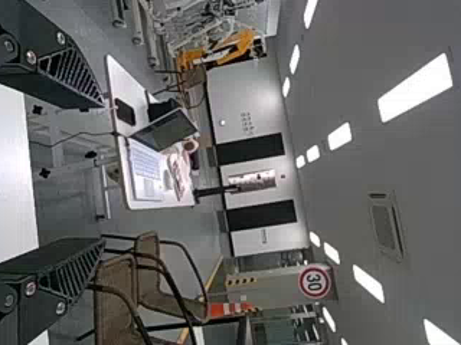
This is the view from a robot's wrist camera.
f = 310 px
What's farther from the viewpoint: the laptop at pixel x=147, y=160 or the red-rimmed round sign? Answer: The red-rimmed round sign is more distant.
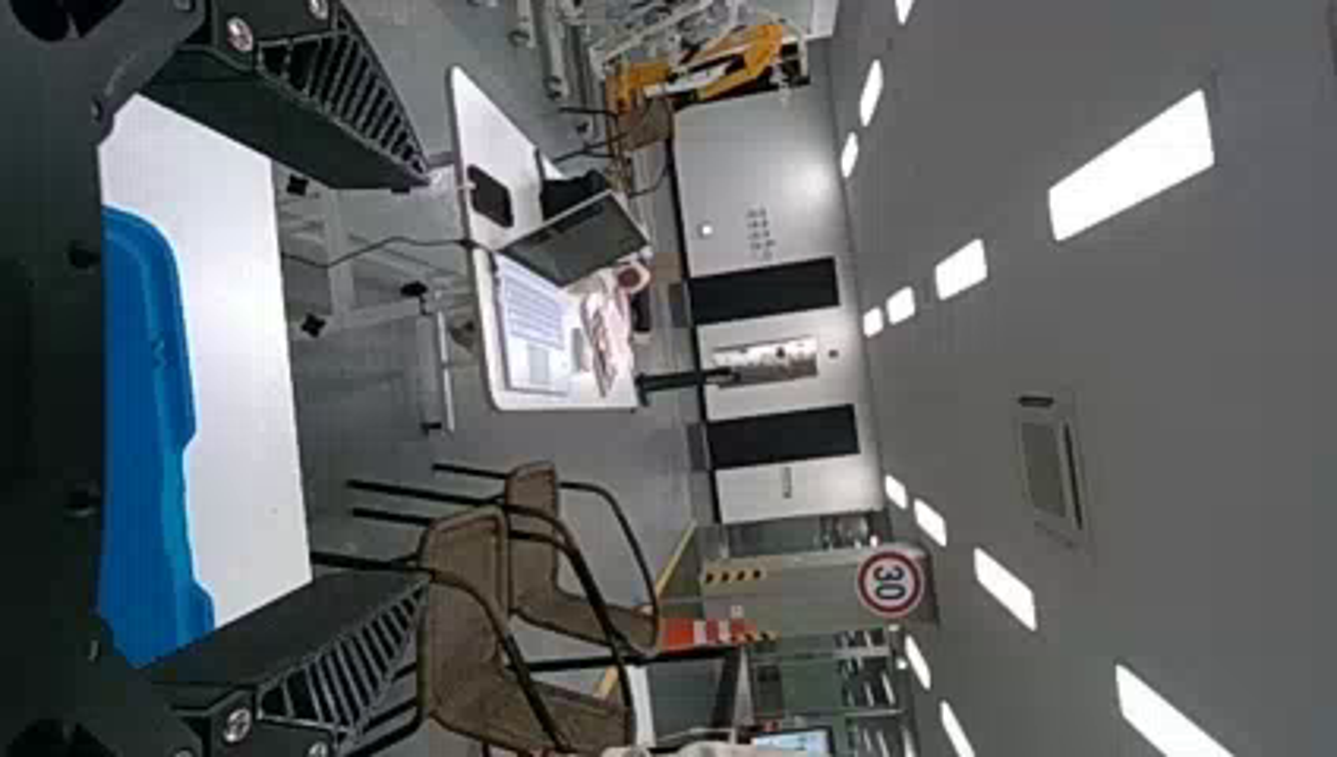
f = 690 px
What's farther from the viewpoint: the laptop at pixel x=591, y=234 or the red-rimmed round sign? Answer: The red-rimmed round sign is more distant.
